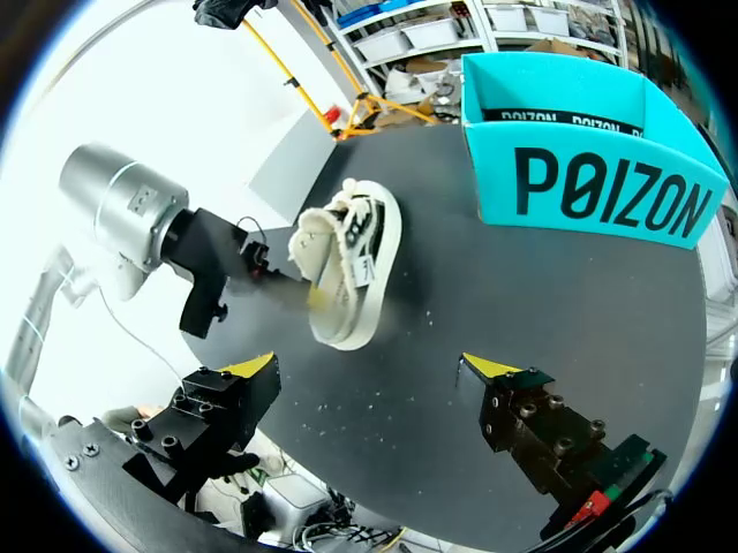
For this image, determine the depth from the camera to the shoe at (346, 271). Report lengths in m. Roughly 0.279 meters.
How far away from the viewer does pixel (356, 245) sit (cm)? Roughly 29.8 centimeters.
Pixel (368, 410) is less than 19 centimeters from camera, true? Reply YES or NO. NO.
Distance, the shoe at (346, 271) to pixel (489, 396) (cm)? Roughly 22.3 centimeters.
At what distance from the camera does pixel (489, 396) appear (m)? Roughly 0.074 meters.
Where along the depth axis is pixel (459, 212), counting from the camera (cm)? Roughly 32.9 centimeters.
